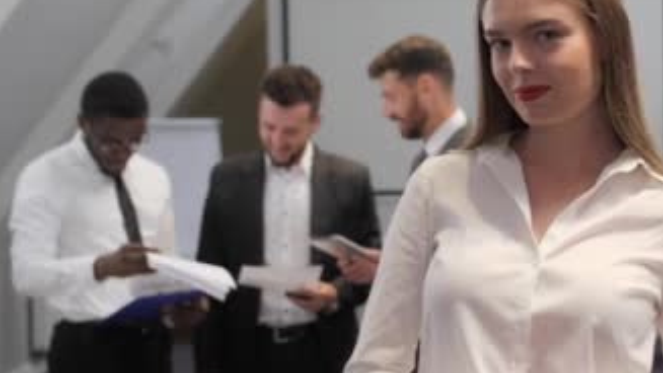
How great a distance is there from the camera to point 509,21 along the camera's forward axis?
1359mm

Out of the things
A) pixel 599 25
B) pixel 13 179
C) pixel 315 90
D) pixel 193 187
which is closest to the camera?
pixel 599 25

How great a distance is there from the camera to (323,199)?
11.7 feet

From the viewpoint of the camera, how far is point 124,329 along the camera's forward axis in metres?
3.46

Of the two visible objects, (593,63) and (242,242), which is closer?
(593,63)

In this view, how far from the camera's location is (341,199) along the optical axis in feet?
11.7

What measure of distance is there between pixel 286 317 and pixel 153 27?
541cm

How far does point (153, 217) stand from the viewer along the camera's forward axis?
12.1 feet

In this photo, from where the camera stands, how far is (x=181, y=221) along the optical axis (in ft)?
28.7

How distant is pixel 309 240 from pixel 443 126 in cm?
48

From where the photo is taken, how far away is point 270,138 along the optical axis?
3.53 meters

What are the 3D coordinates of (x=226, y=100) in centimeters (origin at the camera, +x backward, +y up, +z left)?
(-1315, 85, 104)

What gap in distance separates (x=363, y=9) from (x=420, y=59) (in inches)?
230

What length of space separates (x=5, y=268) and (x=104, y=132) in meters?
4.51

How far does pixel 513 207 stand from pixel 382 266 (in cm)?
17

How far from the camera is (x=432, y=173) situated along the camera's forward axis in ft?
4.87

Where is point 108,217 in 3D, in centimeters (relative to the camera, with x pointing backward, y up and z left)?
(-359, -9, 60)

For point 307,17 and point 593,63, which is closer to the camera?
point 593,63

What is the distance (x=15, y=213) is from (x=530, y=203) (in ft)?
7.71

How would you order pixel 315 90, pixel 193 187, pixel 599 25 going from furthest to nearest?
1. pixel 193 187
2. pixel 315 90
3. pixel 599 25

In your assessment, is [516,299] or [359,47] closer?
[516,299]

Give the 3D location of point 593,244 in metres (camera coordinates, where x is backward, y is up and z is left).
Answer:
(-1.38, -0.06, -0.28)

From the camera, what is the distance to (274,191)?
3596 mm
